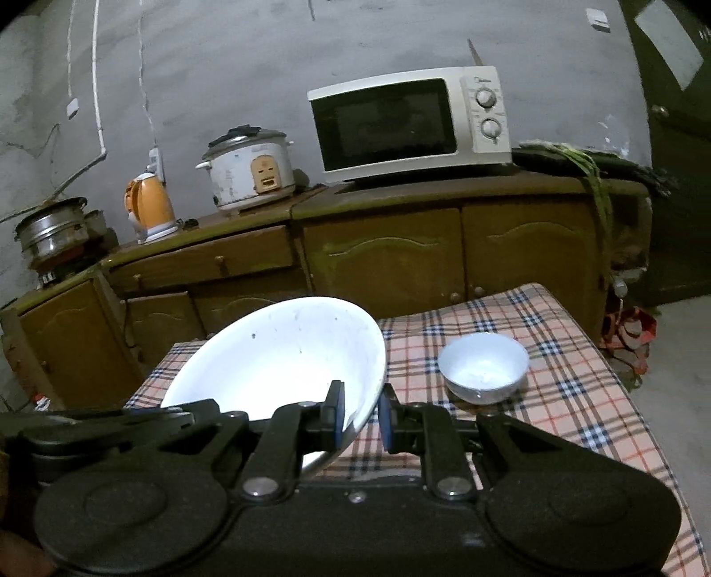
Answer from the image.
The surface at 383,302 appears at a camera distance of 80 cm.
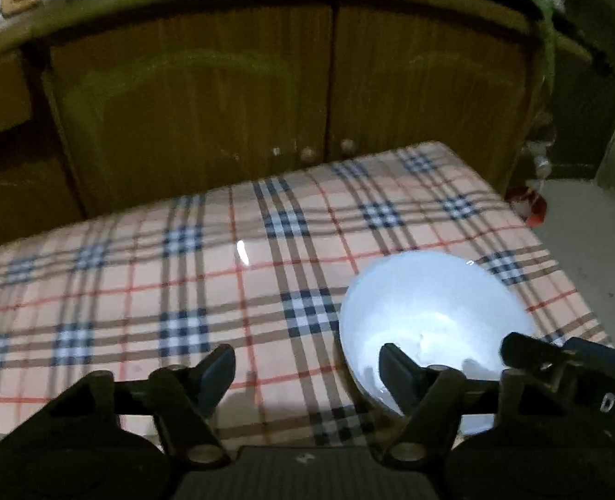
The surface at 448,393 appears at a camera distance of 8 cm.
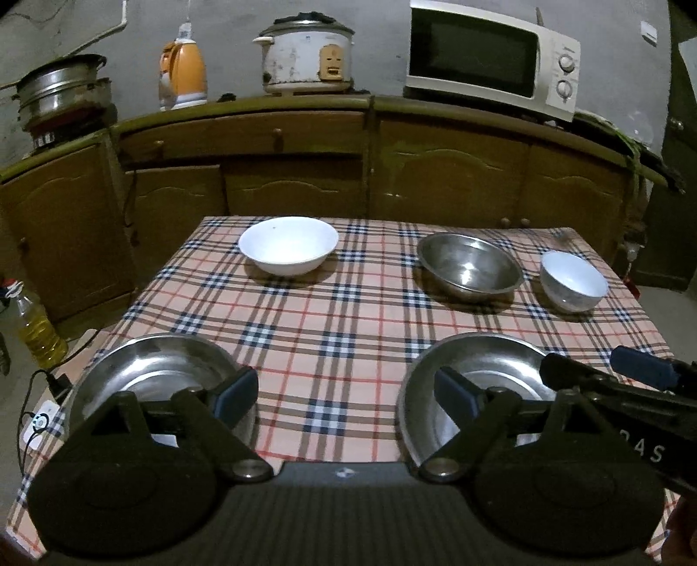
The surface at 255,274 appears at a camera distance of 49 cm.
